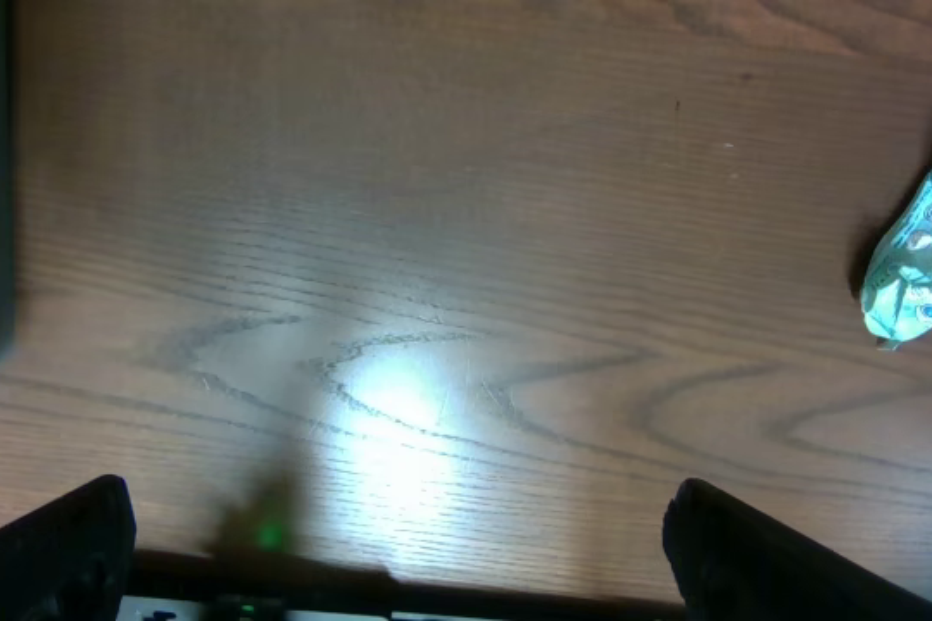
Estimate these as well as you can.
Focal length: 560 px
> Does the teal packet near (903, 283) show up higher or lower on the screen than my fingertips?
higher
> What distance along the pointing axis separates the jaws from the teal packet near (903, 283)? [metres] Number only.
0.206
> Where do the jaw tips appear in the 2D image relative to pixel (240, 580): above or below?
above
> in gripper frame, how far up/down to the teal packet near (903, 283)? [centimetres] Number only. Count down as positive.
4.6
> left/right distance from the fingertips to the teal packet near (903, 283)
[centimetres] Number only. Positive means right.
27.5
